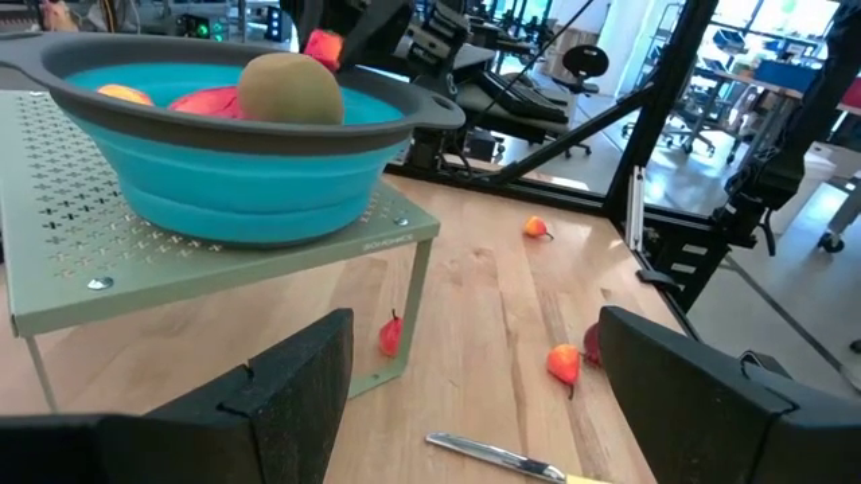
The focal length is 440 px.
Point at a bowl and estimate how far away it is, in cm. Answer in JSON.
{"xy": [232, 180], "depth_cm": 19.0}
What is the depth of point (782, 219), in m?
3.519
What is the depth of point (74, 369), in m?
0.324
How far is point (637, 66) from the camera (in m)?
4.883
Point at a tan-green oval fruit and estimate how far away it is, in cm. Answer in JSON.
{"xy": [288, 88], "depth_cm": 21.6}
